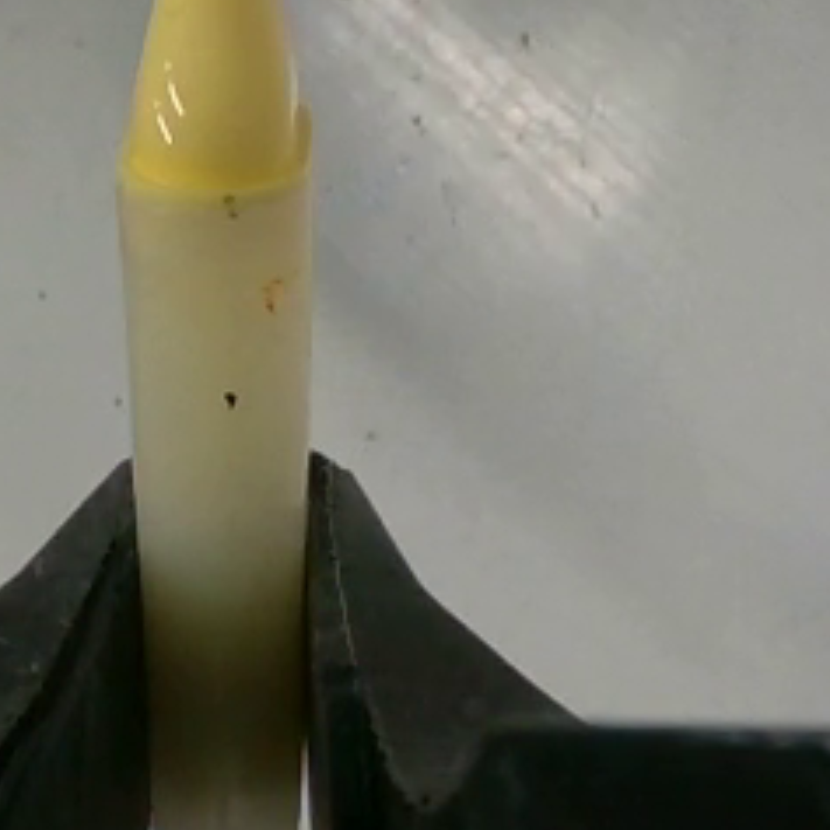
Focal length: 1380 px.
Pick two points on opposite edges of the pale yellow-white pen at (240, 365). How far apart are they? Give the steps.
True size ≈ 1.5 cm
Opposite edges: (131, 365), (309, 365)
Size in pixels = 309 − 131 = 178 px
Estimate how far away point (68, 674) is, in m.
0.091
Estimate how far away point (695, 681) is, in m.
0.301
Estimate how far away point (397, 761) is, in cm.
7.3
